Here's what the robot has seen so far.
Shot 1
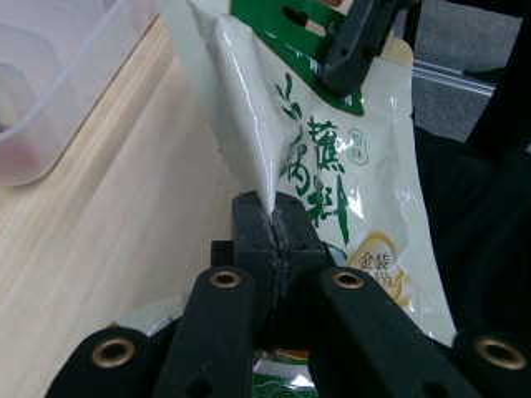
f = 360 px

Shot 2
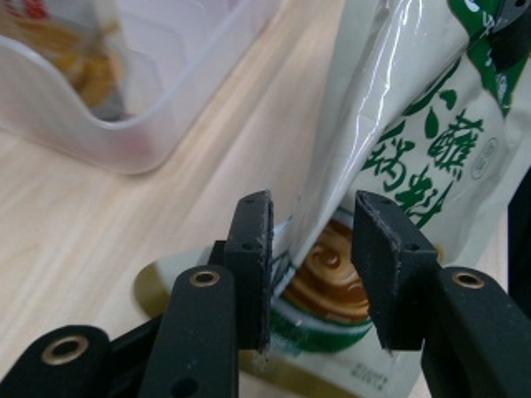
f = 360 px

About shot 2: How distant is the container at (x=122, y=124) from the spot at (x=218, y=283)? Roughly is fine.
approx 12 cm
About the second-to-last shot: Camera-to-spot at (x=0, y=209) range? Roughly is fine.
Maybe 18 cm.
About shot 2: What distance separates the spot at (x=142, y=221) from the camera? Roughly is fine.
The spot at (x=142, y=221) sits about 20 cm away.
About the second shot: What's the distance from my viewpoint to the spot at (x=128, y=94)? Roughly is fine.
It's 18 cm away.
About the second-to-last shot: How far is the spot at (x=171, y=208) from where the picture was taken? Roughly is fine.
The camera is 20 cm from the spot at (x=171, y=208).
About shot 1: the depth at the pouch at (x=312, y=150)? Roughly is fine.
Estimated at 13 cm.
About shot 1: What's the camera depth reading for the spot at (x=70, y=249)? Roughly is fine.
Looks like 18 cm.
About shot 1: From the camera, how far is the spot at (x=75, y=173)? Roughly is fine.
Somewhere near 20 cm.
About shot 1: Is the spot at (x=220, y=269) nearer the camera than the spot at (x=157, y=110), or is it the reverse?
I'd say the spot at (x=220, y=269).
